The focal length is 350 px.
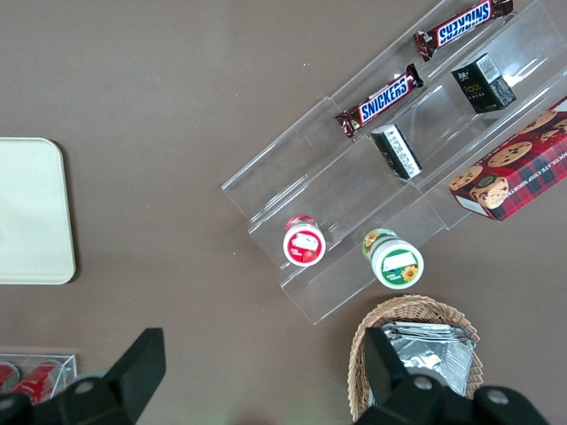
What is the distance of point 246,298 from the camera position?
0.64 meters

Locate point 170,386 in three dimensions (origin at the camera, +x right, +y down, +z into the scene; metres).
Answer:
(-0.222, 0.332, 0.663)

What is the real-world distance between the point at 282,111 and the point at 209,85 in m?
0.12

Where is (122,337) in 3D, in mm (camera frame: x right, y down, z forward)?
(-308, 237, 655)

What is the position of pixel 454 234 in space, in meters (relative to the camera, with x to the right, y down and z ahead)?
(0.291, 0.043, 0.619)

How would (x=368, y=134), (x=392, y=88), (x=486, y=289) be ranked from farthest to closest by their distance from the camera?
1. (x=486, y=289)
2. (x=368, y=134)
3. (x=392, y=88)

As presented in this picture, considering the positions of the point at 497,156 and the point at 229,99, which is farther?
the point at 229,99

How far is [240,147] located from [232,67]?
125 mm

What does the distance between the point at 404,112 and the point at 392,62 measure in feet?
0.26

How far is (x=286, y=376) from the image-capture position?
0.67 m

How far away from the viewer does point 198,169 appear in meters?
0.59

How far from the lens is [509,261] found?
24.88 inches

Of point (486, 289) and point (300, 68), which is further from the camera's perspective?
point (486, 289)

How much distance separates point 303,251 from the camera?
39.9 cm

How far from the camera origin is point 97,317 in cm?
64.5

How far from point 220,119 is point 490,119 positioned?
41.0 cm

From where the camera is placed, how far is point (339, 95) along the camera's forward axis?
563mm

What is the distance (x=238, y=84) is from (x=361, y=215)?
0.29m

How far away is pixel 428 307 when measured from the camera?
0.61 m

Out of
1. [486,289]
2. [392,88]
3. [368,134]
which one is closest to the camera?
[392,88]

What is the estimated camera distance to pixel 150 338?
0.13 meters

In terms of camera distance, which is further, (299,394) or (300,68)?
(299,394)

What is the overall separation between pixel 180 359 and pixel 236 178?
0.36 metres
